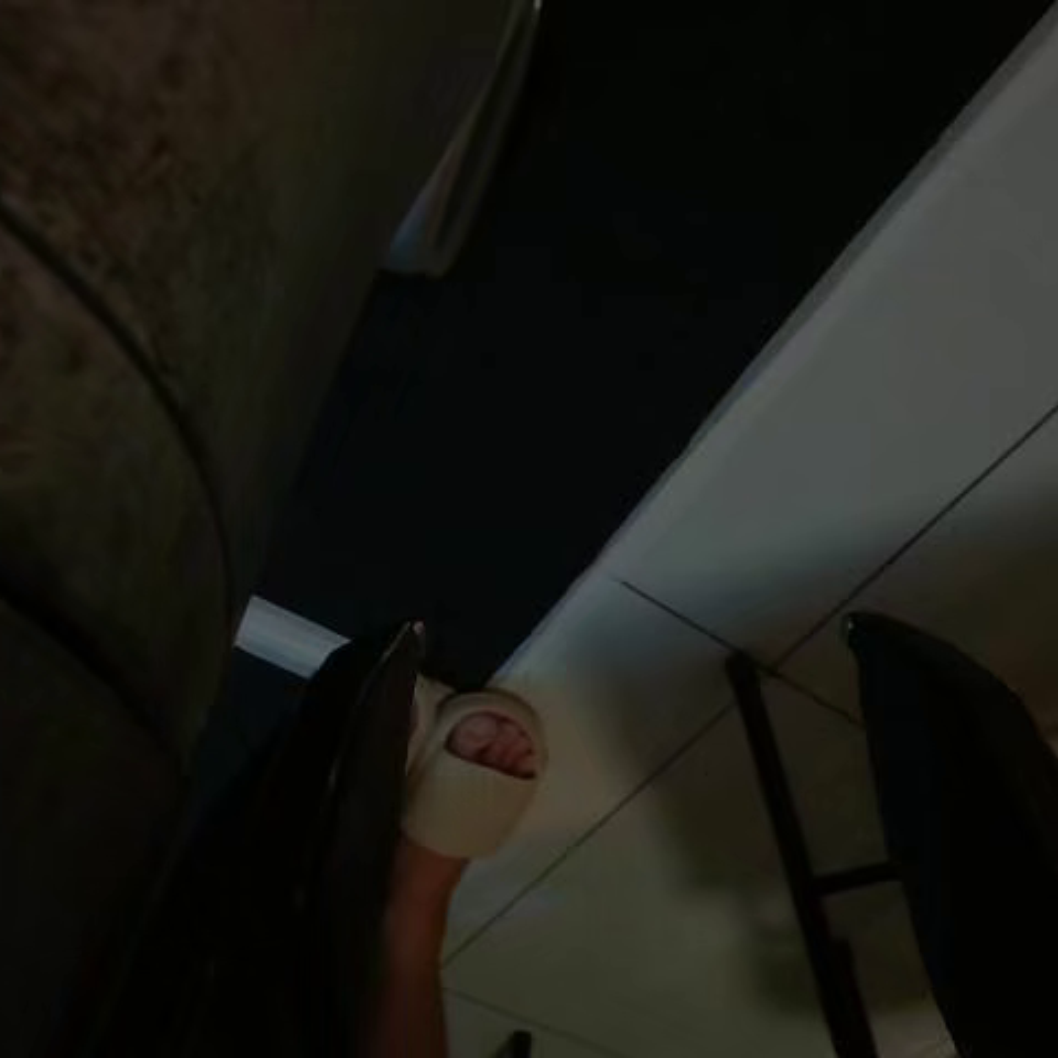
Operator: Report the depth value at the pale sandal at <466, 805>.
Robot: 68.0 cm
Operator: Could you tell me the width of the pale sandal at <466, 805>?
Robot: 9.4 cm
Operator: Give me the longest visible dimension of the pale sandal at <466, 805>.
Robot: 13.4 cm
